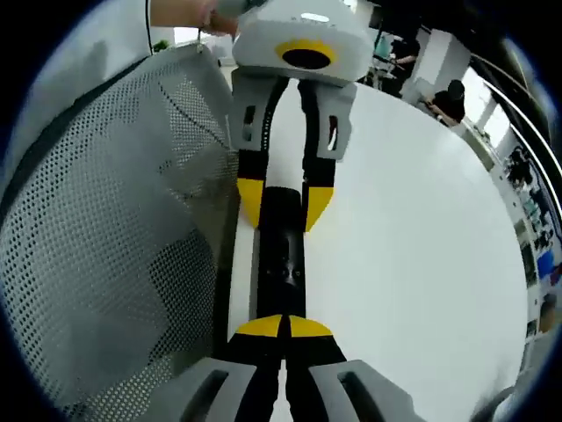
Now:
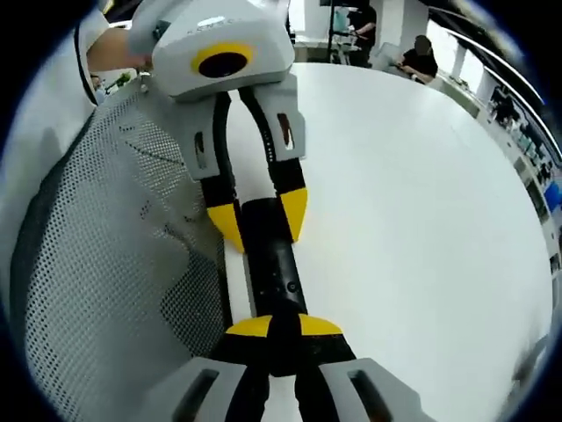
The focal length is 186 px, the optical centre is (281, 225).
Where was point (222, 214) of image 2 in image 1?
[250, 187]
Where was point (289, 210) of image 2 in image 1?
[311, 203]
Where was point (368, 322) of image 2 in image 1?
[357, 323]
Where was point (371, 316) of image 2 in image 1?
[362, 317]
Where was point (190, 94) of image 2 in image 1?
[260, 69]
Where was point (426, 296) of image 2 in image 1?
[410, 313]
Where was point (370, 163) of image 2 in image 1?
[384, 184]
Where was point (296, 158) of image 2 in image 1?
[333, 159]
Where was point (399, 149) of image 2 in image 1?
[412, 178]
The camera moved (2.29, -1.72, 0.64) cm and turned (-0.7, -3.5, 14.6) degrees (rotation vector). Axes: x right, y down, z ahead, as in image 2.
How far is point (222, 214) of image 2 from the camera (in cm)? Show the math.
Match in image 1: (250, 187)
Lens distortion: small
With the camera's turn undone = (250, 187) rotated by (0.7, 3.5, -14.6) degrees = (253, 193)
Shift in x = 253 - 222 = 31 px
Pixels from centre = 253 - 281 = -28 px
Depth = (focal length · move right - pixels from centre · move ahead) / shift = (186 · 2.29 - (-28) · 0.64) / 31 = (425.94 - (-17.92)) / 31 = 443.86 / 31 = 14.3 cm
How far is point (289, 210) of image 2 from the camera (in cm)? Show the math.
Match in image 1: (311, 203)
Lens distortion: small
With the camera's turn undone = (311, 203) rotated by (0.7, 3.5, -14.6) degrees = (316, 192)
Shift in x = 316 - 289 = 27 px
Pixels from centre = 316 - 281 = 35 px
Depth = (focal length · move right - pixels from centre · move ahead) / shift = (186 · 2.29 - 35 · 0.64) / 27 = (425.94 - 22.4) / 27 = 403.54 / 27 = 14.9 cm
